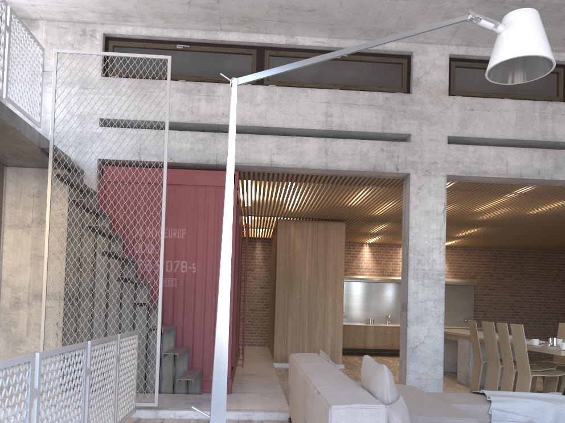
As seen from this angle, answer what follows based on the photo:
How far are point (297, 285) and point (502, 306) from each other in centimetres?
772

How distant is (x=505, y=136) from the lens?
737cm

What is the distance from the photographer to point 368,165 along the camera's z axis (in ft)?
23.5

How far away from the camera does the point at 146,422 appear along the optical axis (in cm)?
525

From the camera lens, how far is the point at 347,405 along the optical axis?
2.70 meters

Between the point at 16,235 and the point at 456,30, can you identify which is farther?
the point at 456,30

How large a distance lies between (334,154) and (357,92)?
3.12 ft

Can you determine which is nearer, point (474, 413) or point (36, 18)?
point (474, 413)

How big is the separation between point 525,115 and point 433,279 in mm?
2735

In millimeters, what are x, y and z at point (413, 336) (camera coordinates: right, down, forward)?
(1827, 1727, 6767)

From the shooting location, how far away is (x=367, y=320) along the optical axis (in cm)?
1414

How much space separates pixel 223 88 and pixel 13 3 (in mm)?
2843

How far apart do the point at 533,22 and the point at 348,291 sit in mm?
11256

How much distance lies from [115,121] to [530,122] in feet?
19.3

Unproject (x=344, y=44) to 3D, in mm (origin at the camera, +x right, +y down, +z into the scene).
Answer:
(878, -2320, 7470)

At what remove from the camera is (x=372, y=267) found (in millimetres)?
14875

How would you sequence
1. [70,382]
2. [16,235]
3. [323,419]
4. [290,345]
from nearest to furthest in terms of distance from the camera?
[323,419] → [70,382] → [16,235] → [290,345]

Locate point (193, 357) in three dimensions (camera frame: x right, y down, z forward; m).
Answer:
(-1.22, 2.00, 6.65)

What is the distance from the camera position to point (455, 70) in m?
7.62

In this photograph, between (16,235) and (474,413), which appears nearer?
(474,413)

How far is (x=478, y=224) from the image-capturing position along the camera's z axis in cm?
1122

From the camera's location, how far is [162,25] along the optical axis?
7297mm

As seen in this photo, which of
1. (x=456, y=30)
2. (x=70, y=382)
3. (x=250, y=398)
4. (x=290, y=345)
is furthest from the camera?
(x=290, y=345)
